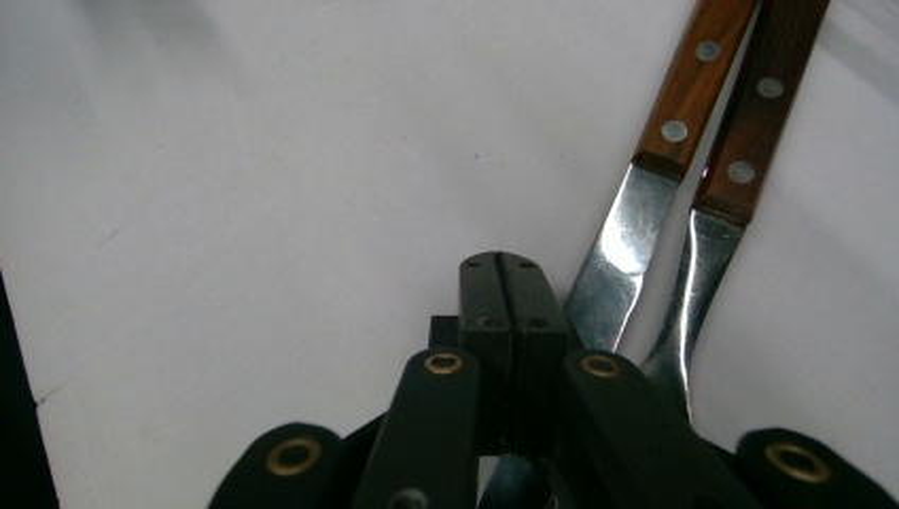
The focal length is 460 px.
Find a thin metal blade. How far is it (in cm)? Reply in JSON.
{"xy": [607, 287], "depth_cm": 10.6}
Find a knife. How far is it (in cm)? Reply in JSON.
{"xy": [781, 43], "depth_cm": 11.9}
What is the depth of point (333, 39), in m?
0.150
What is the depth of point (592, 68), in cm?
13.5
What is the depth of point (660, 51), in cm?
13.4
